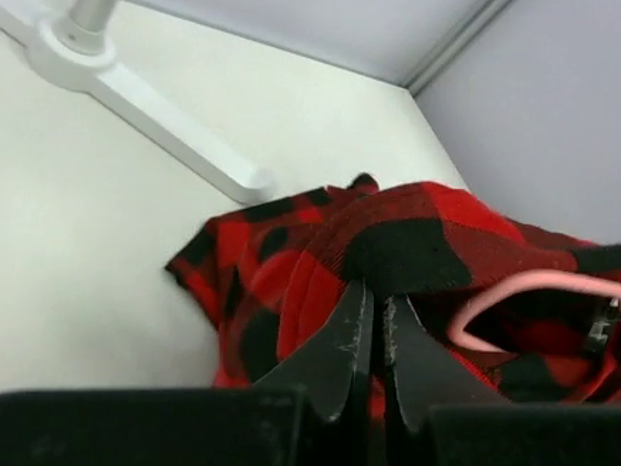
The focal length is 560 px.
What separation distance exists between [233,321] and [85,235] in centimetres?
11.0

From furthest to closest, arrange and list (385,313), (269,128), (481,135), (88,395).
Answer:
(481,135), (269,128), (385,313), (88,395)

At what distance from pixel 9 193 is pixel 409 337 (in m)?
0.33

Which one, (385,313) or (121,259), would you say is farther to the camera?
(121,259)

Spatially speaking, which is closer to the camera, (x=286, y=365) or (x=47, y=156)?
(x=286, y=365)

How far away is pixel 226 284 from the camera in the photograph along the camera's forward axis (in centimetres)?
38.5

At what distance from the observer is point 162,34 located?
556mm

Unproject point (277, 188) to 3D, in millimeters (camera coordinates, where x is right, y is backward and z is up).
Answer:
(-29, -520, 41)

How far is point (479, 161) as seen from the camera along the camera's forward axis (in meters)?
0.83

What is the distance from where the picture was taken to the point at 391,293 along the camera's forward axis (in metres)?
0.13

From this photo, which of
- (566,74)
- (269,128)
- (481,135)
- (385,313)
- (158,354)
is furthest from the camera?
(481,135)

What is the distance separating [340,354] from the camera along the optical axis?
0.309ft

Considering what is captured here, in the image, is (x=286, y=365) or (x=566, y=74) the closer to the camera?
(x=286, y=365)

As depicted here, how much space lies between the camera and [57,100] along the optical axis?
42.6 cm

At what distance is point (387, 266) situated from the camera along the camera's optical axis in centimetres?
13.9

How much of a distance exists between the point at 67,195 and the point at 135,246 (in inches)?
2.14

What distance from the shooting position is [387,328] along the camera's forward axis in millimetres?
108

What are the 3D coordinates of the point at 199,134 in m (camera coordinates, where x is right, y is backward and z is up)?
(-0.090, -0.467, 0.081)

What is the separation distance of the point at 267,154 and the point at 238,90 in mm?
85

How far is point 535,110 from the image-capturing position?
763 mm

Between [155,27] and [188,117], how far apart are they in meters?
0.14

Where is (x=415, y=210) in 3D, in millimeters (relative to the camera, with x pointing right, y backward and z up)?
(29, -152, 6)

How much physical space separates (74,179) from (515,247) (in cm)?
32.6
